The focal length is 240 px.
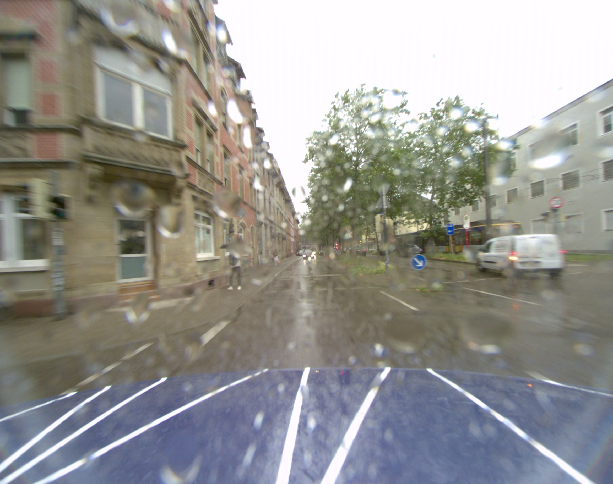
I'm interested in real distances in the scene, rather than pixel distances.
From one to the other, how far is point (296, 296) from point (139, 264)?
5.23 meters

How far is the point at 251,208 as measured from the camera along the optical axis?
57.1 feet

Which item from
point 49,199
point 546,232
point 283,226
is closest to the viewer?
point 49,199

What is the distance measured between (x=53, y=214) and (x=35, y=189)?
573 millimetres

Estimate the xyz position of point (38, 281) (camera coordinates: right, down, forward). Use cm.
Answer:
(-659, 98, 587)

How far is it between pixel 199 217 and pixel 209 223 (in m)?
1.21

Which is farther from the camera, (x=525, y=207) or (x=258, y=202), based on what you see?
(x=525, y=207)

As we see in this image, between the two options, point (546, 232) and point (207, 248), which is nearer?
point (207, 248)

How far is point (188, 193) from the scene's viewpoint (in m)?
8.21

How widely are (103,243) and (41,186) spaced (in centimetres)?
181

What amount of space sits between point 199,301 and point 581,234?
2988 cm

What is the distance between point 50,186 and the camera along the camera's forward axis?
18.2 feet

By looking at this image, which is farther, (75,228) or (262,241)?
(262,241)

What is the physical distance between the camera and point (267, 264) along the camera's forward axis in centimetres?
2215

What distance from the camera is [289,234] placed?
4869cm

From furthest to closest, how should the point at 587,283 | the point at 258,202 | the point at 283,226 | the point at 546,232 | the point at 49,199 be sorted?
the point at 283,226, the point at 546,232, the point at 258,202, the point at 587,283, the point at 49,199

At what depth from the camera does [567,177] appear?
70.4ft

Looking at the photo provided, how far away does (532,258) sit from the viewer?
8861mm

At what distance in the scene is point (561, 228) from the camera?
2193cm

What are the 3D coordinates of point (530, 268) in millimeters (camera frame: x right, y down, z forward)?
(8394, 1015, 8897)

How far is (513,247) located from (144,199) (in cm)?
1321

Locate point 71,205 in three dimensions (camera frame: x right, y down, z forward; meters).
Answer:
(-5.85, -0.90, 5.98)

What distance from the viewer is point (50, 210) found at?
583 centimetres
